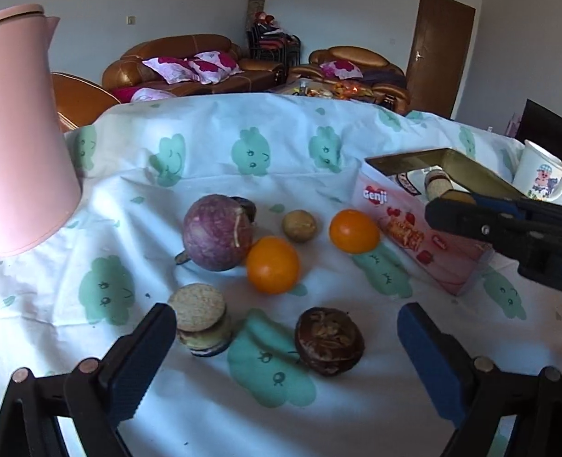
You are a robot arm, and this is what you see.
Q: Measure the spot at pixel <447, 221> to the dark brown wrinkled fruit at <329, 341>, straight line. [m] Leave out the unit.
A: 0.092
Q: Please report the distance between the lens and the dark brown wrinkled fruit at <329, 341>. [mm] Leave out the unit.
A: 141
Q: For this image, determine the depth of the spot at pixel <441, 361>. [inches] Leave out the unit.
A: 2.6
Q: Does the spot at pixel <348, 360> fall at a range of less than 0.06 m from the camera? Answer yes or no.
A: No.
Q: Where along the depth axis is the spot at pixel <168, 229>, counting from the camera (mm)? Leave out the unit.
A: 211
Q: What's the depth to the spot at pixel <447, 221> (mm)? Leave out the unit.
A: 134
